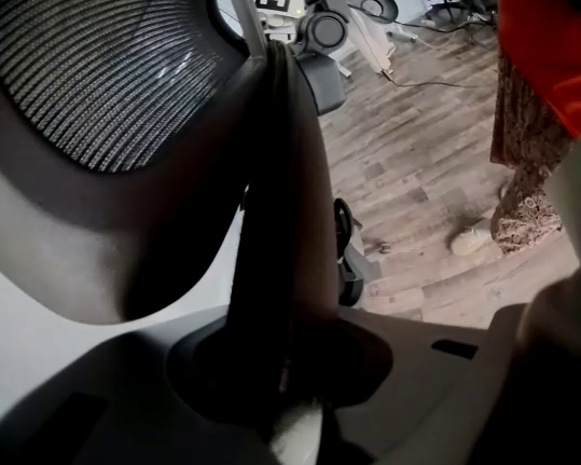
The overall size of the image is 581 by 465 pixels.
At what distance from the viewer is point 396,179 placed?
3.016 feet

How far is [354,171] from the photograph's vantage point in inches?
44.47

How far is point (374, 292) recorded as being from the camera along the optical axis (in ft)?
2.855

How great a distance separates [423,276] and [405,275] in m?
0.091

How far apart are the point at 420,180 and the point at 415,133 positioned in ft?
1.249

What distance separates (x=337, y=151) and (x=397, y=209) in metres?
0.710

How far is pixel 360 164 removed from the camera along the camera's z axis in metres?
1.107

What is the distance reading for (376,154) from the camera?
3.393 ft

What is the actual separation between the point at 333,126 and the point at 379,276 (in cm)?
135.5

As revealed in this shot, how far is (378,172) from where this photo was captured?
1006 millimetres

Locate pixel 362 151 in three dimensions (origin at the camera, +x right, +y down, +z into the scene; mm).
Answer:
(561, -610, 1116)

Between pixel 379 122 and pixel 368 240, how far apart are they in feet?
3.110

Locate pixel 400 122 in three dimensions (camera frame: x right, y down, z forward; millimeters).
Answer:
(836, -799, 946)

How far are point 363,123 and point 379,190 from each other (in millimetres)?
664

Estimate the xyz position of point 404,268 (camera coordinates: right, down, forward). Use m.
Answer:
(0.623, 0.198, 0.794)

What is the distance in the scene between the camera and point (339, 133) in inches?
51.39

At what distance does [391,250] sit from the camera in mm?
861

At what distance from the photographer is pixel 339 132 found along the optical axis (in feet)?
4.295
